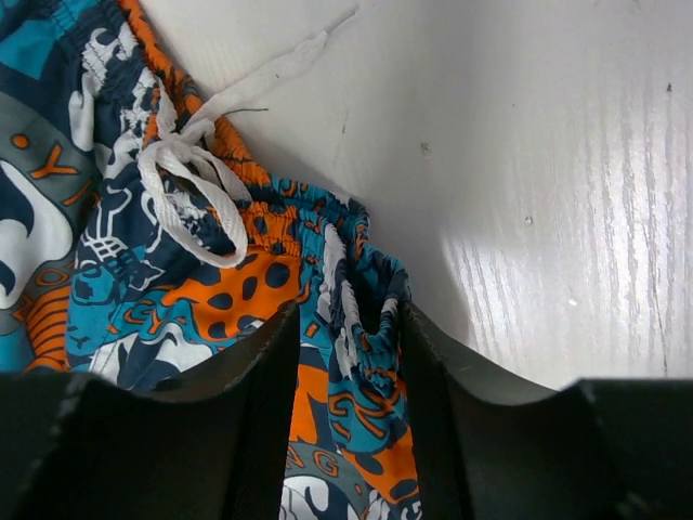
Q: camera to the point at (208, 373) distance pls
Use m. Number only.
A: 0.081
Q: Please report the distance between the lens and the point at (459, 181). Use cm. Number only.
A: 16.5
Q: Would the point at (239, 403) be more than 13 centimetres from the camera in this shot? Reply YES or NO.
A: NO
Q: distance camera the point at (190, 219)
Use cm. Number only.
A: 18.2
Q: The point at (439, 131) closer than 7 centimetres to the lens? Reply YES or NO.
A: NO
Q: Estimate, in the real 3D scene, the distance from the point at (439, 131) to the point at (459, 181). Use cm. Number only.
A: 2.1
